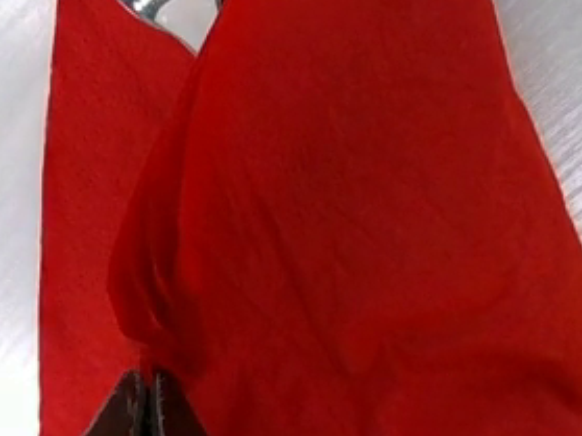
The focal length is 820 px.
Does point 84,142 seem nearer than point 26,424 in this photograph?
Yes

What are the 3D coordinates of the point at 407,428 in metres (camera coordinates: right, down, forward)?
(0.026, 0.048, 0.187)

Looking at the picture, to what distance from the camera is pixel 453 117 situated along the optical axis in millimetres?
169

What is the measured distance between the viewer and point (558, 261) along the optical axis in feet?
0.570

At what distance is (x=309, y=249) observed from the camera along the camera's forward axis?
0.181 metres

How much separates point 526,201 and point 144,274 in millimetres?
84

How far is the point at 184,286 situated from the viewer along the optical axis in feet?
0.620

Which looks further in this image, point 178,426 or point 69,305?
point 69,305

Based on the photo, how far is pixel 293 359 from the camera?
7.43 inches

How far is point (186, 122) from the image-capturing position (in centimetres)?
17.9

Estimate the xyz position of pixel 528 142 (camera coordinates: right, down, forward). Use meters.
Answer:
(0.045, -0.014, 0.169)

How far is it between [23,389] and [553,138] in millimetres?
144

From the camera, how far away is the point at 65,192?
190mm

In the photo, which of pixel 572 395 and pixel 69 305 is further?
pixel 69 305

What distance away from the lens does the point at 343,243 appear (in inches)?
7.07

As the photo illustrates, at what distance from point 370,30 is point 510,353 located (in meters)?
0.073

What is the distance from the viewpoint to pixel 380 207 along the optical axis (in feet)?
0.578

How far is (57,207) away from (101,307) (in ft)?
0.089

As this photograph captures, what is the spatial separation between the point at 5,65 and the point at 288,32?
0.218ft

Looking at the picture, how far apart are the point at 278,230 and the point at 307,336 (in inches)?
1.01

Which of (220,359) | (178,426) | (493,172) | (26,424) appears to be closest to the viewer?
(178,426)

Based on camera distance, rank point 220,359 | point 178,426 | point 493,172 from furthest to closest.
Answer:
point 220,359 > point 493,172 > point 178,426

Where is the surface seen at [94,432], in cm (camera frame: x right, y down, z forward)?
(-2.7, 3.0, 10.9)
